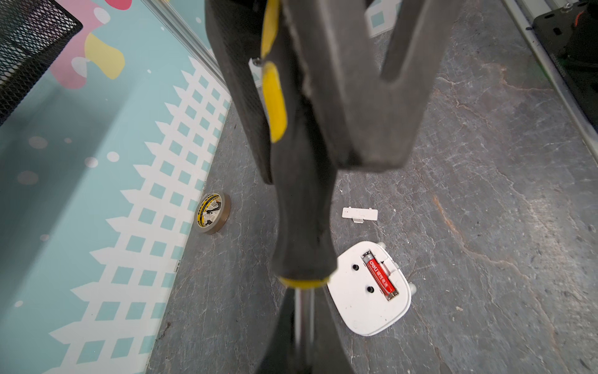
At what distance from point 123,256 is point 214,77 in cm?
57.6

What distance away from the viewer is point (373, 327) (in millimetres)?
240

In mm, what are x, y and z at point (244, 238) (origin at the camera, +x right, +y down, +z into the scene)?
(-120, 111, 435)

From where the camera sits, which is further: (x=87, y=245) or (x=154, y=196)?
(x=154, y=196)

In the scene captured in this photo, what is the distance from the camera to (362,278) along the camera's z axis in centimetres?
26.5

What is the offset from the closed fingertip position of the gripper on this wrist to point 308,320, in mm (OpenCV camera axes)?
(2, -13, -35)

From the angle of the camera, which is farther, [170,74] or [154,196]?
[170,74]

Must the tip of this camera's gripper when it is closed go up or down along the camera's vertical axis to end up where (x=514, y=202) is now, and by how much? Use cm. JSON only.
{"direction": "up", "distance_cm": 2.6}

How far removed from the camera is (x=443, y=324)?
0.24 m

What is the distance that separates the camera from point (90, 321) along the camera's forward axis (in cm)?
38.7

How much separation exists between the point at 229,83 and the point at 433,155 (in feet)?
1.09

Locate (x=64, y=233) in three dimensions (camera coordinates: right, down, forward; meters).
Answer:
(-0.426, 0.088, 0.375)

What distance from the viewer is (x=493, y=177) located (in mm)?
276

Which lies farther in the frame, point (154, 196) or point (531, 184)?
point (154, 196)

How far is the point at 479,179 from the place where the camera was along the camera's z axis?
0.927 ft

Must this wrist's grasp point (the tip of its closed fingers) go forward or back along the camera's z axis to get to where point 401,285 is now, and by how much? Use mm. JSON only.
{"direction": "forward", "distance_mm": 148}

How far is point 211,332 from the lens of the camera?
38.1cm

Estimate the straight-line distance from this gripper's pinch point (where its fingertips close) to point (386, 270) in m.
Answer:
0.20

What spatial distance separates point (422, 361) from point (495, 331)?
82 mm

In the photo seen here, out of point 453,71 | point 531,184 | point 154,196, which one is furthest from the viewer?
point 154,196

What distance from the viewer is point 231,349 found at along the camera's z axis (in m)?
0.35

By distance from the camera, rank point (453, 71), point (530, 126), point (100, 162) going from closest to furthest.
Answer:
point (530, 126)
point (453, 71)
point (100, 162)

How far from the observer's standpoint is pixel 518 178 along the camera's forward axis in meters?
0.26

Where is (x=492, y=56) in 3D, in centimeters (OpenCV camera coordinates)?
(31.6, -19.4, 34.5)

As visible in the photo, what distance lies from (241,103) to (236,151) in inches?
20.36

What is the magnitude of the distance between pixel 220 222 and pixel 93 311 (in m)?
0.26

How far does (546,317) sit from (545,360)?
0.116 ft
